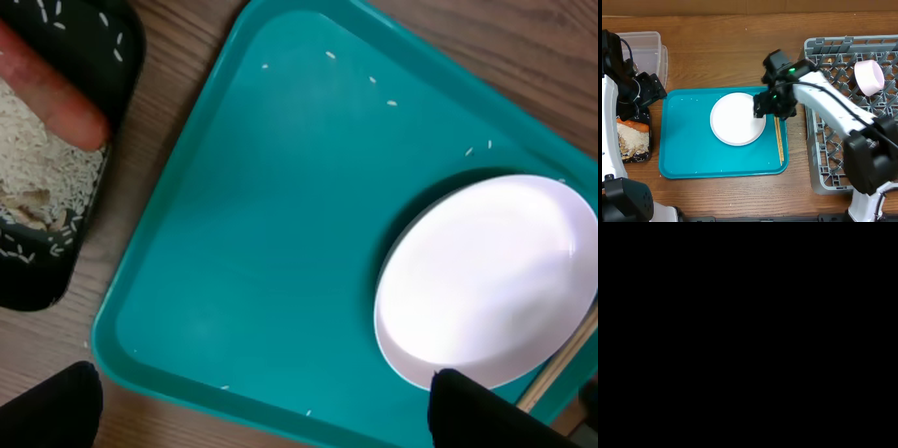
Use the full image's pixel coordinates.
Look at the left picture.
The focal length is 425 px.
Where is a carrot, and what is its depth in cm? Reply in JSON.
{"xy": [32, 78], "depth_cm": 21.6}
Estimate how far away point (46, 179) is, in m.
0.26
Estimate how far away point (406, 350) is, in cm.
35.2
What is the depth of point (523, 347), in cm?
36.7
